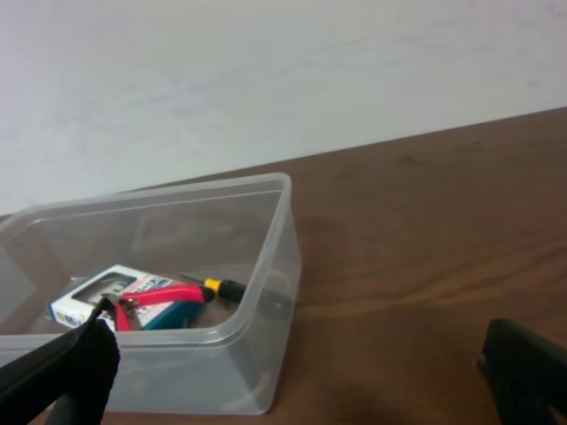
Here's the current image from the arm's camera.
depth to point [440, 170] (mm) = 482
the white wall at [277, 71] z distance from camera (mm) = 555
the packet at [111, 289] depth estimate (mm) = 377
